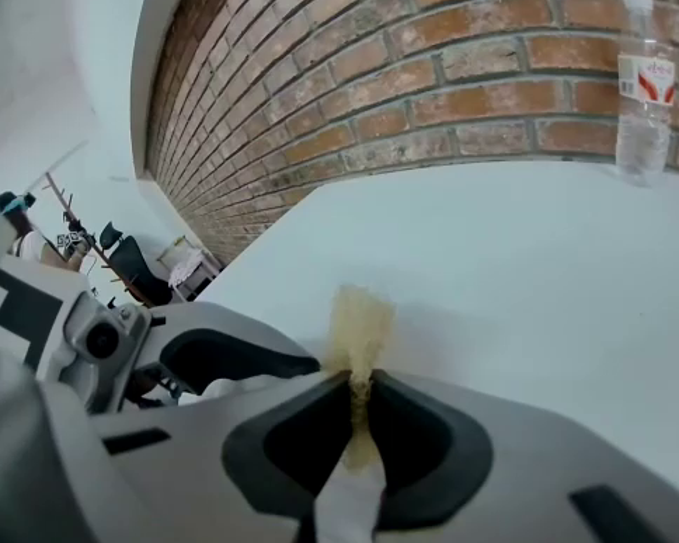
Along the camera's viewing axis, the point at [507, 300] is 12.2 centimetres out.
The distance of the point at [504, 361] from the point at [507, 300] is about 4.6 centimetres.
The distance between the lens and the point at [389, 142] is 35.3 centimetres.
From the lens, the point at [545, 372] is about 8.0 centimetres away.
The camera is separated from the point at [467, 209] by 21.4 centimetres.
